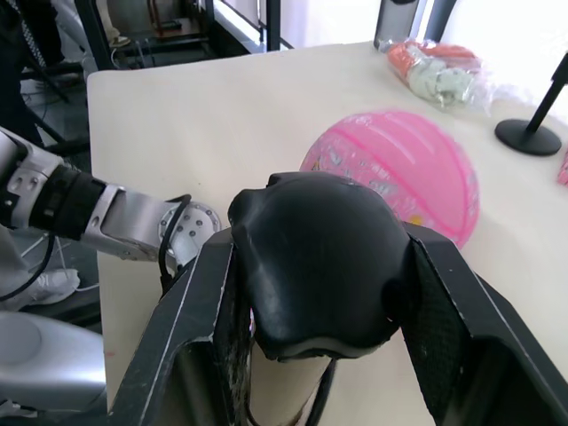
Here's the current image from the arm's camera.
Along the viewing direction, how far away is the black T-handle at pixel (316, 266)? 0.069 m
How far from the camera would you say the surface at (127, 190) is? 0.311 m
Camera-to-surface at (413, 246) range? 0.078 m
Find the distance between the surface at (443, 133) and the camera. 0.303 m
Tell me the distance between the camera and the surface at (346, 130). 0.323 m
